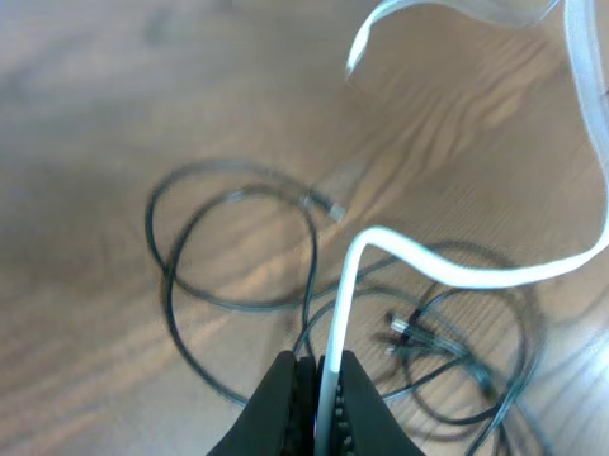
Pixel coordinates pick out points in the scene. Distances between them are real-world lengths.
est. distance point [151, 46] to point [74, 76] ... 76mm.
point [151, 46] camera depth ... 388mm.
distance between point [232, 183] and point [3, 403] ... 215mm.
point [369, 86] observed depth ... 458mm.
